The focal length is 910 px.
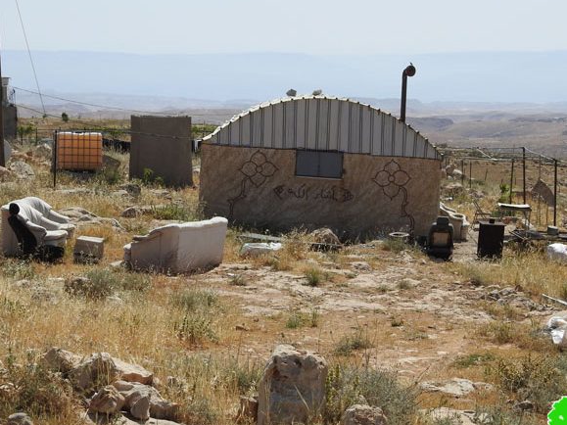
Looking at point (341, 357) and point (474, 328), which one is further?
point (474, 328)

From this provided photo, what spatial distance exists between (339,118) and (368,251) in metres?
4.36

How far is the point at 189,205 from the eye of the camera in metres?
22.9

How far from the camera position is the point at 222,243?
16.6 meters

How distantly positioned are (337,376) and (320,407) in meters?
0.51

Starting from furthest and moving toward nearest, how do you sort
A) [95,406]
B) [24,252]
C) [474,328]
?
[24,252] → [474,328] → [95,406]

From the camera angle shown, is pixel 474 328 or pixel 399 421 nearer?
pixel 399 421

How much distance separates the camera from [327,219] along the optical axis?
22051 millimetres

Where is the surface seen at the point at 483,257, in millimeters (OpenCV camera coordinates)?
(4075, 909, 18575)

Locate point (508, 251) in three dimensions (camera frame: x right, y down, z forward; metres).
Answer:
(4.68, 0.80, 18.89)

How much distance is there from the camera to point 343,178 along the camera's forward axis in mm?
22054

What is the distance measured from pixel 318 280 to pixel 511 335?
4272 mm

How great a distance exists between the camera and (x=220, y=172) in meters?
22.3

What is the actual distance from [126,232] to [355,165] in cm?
604

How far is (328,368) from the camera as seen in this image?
747 centimetres

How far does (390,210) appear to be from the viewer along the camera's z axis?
21.9m

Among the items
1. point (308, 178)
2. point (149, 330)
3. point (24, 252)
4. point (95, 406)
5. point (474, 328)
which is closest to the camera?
point (95, 406)

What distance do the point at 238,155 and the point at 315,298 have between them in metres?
8.75

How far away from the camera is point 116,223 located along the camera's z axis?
1948 cm

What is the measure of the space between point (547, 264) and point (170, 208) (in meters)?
9.12

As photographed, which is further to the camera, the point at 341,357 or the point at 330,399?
the point at 341,357

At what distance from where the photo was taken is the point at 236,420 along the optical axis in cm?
724

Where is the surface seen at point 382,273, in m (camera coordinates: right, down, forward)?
(1.81, 1.12, 16.66)
